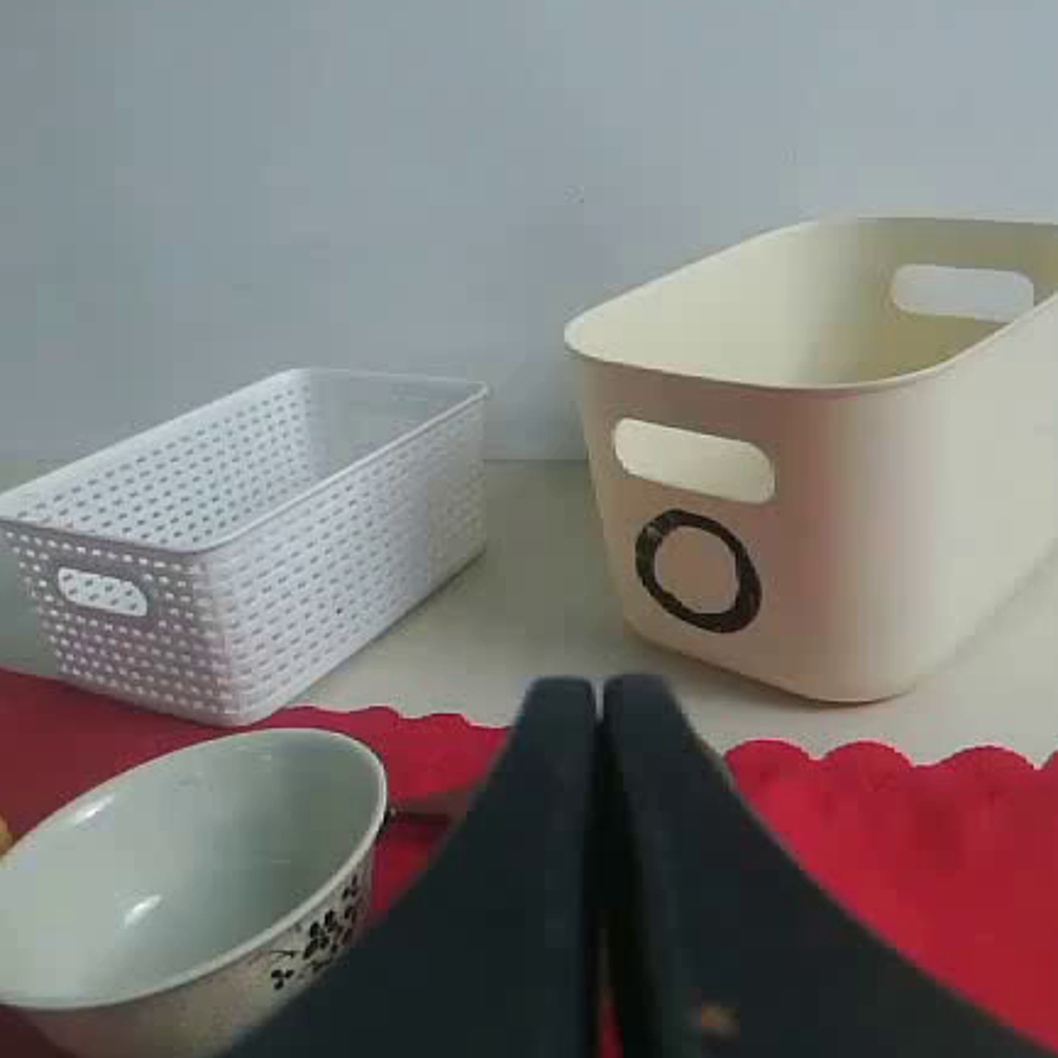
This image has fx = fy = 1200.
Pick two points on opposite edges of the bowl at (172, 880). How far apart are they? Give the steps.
True span: about 12.1 cm
Edge pixels: (24, 1016), (374, 754)
Span in the image = sqrt((374 - 24)^2 + (1016 - 754)^2) = 437 px
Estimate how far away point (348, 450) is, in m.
0.702
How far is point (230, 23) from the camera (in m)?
0.717
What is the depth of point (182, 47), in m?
0.733
